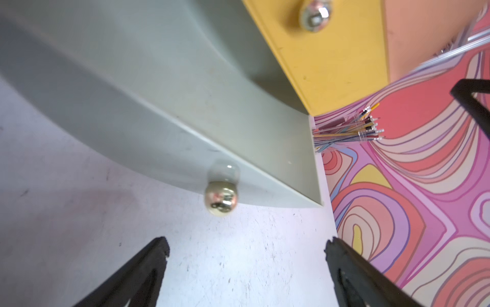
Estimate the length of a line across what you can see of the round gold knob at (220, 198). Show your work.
Physical size ≈ 2.1 cm
Edges: (204, 198), (237, 198)
Size in pixels = 237 − 204 = 33 px
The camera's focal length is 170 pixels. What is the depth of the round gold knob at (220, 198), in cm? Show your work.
Depth = focal length × physical size ÷ size in pixels = 170 × 2.1 ÷ 33 = 10.8 cm
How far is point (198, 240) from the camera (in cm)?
15.5
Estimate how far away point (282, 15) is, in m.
0.12
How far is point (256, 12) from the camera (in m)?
0.12
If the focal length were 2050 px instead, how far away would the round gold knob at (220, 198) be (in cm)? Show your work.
Depth = focal length × physical size ÷ size in pixels = 2050 × 2.1 ÷ 33 = 130.5 cm
